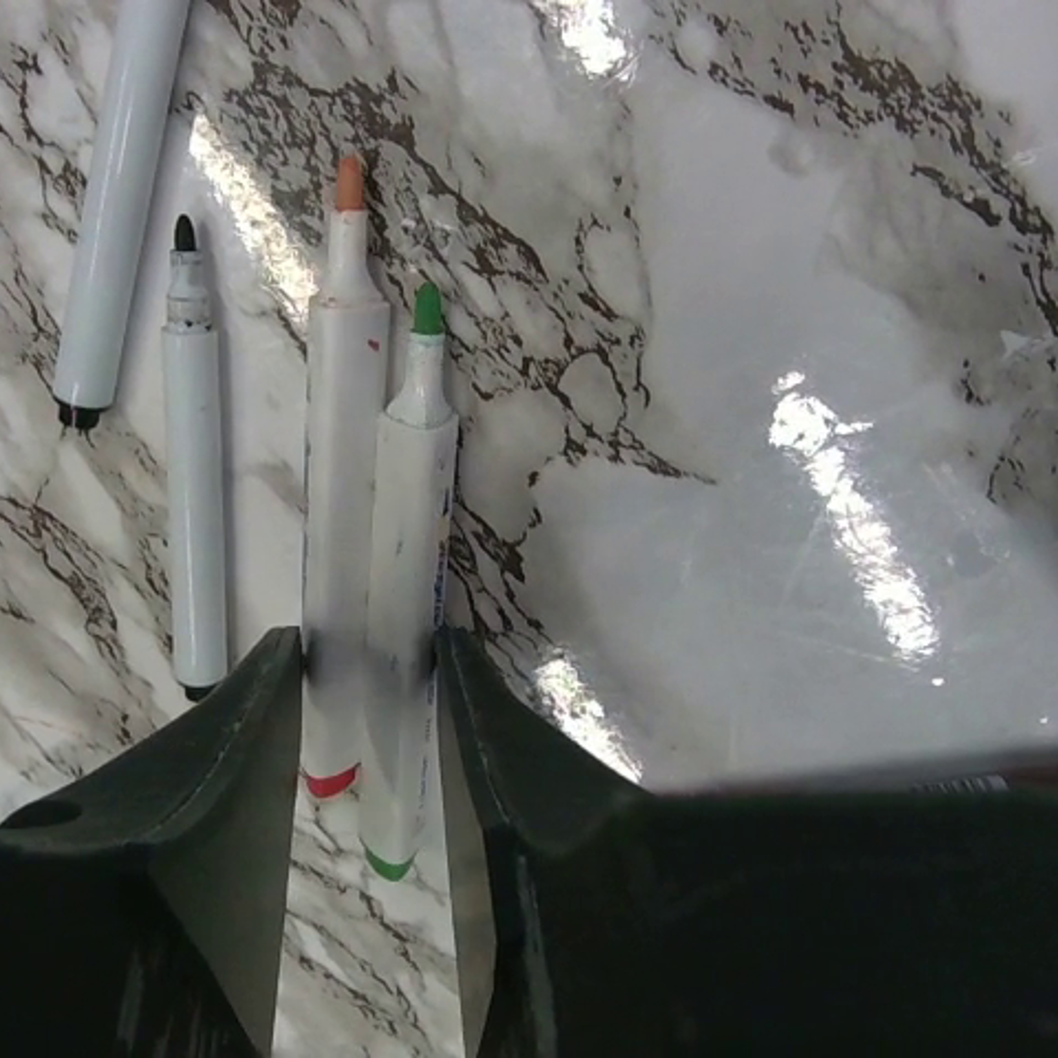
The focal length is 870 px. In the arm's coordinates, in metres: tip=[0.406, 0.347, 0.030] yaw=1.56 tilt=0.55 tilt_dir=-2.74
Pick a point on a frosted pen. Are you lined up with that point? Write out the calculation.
Frosted pen: pixel (142, 71)
Spot straight below the gripper: (369, 648)
Offset right in the picture ≈ -0.034 m
Offset up in the picture ≈ 0.091 m
Picture right, in the arm's axes = (cos(yaw), sin(yaw)) = (cos(1.56), sin(1.56)) = (0.011, 1.000)
Picture up, in the arm's axes = (-sin(yaw), cos(yaw)) = (-1.000, 0.011)
Move = offset right * picture right + offset up * picture up = -0.034 * (0.011, 1.000) + 0.091 * (-1.000, 0.011) = (-0.091, -0.033) m
New position = tip + move = (0.406, 0.347) + (-0.091, -0.033) = (0.315, 0.314) m
Length of the move = sqrt((-0.091)^2 + (-0.033)^2) = 0.097 m
Lined up (within 0.02 m)? 0.097 >= 0.02, so no
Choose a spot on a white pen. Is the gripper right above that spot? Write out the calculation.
White pen: pixel (347, 342)
Spot straight below the gripper: (369, 648)
Offset right in the picture ≈ -0.002 m
Offset up in the picture ≈ 0.052 m
Picture right, in the arm's axes = (cos(yaw), sin(yaw)) = (cos(1.56), sin(1.56)) = (0.011, 1.000)
Picture up, in the arm's axes = (-sin(yaw), cos(yaw)) = (-1.000, 0.011)
Move = offset right * picture right + offset up * picture up = -0.002 * (0.011, 1.000) + 0.052 * (-1.000, 0.011) = (-0.052, -0.001) m
New position = tip + move = (0.406, 0.347) + (-0.052, -0.001) = (0.354, 0.346) m
Length of the move = sqrt((-0.052)^2 + (-0.001)^2) = 0.052 m
Lined up (within 0.02 m)? 0.052 >= 0.02, so no
